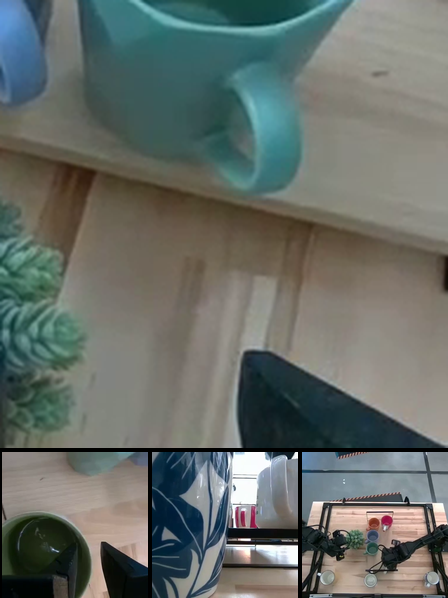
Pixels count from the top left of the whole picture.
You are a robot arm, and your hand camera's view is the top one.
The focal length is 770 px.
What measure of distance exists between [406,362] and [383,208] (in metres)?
0.070

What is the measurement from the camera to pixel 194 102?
24.3 cm

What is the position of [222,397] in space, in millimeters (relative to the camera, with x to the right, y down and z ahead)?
(-1, 70, 313)

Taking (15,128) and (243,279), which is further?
(243,279)

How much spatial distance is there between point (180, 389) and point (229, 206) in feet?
0.277

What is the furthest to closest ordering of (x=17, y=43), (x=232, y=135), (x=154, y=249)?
(x=154, y=249)
(x=232, y=135)
(x=17, y=43)

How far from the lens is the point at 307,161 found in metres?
0.309

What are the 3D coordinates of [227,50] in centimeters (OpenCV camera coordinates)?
(0.0, -4.7, 21.3)

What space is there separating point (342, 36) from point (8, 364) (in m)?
0.205

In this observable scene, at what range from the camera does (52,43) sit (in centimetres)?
30.6

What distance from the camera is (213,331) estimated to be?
12.71 inches

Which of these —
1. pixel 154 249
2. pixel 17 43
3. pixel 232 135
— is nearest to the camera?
pixel 17 43

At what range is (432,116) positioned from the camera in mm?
327

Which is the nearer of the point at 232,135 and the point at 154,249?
the point at 232,135

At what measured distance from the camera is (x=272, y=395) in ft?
0.309

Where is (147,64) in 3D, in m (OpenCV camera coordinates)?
(-0.023, -0.047, 0.226)

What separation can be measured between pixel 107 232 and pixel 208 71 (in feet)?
0.405

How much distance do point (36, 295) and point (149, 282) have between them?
0.116 m

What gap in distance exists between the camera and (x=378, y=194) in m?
0.310

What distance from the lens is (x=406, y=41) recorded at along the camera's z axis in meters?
0.339

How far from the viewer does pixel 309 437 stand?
0.085m

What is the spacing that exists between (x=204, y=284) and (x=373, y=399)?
83mm
